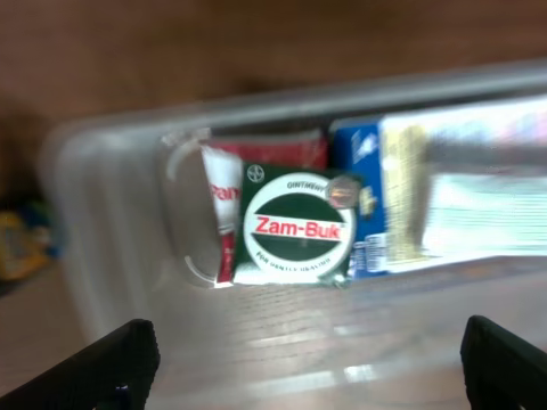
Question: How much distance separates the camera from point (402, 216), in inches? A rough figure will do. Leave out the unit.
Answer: 9

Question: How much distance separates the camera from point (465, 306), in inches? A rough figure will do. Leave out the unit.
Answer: 11

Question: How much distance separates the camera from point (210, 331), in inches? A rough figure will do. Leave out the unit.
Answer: 11

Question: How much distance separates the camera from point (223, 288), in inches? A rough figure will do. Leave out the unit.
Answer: 11

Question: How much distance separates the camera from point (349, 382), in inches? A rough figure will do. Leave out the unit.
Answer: 11

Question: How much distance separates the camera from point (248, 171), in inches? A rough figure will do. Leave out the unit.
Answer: 7

